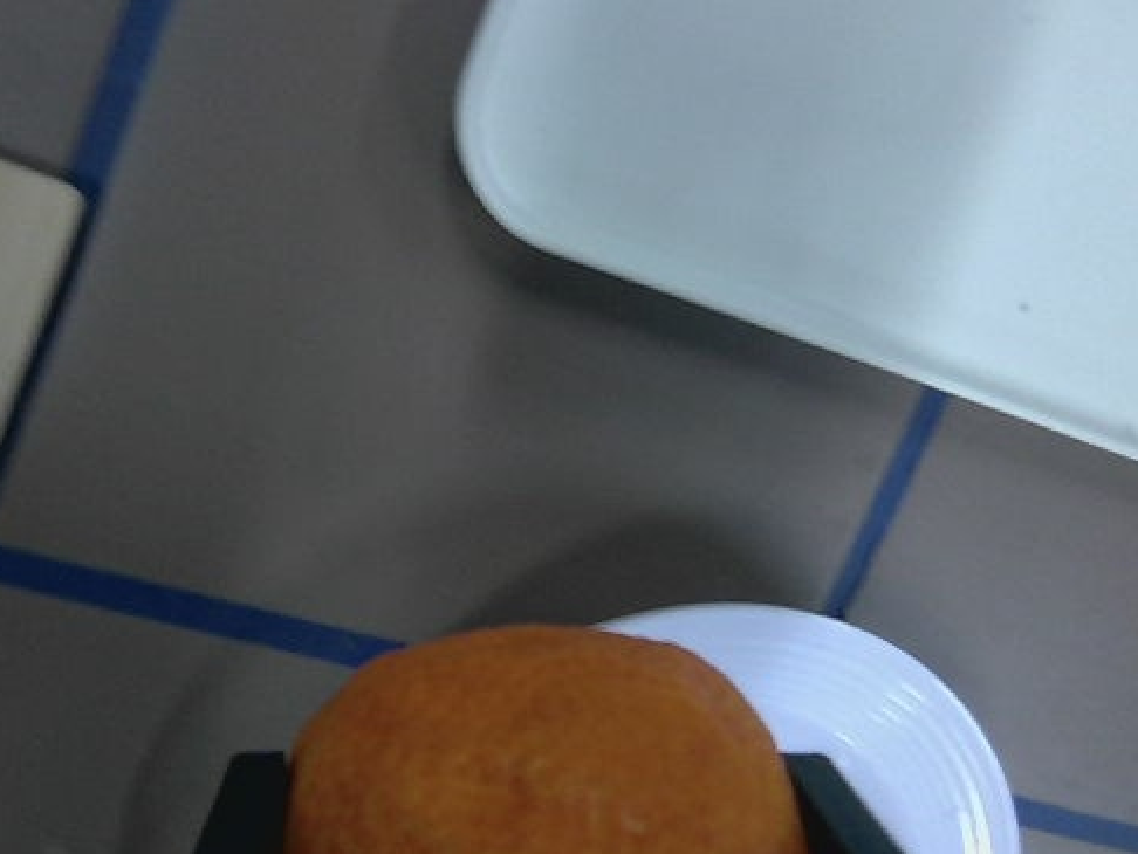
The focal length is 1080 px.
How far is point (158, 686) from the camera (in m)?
0.284
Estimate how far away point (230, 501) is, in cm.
27.7
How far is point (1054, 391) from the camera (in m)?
0.331
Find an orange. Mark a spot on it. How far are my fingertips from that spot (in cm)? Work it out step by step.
Where the fingertips would meet: pixel (523, 804), depth ≈ 16.0 cm
Orange: pixel (556, 799), depth ≈ 12.7 cm
Ahead = object depth - fingertip depth = 12.7 - 16.0 = -3.3 cm
Right of the fingertips ≈ 0.1 cm
Down from the fingertips ≈ -1.3 cm
Distance = √(ahead² + right² + down²) = √((-3.3)² + 0.1² + (-1.3)²) = 3.5 cm
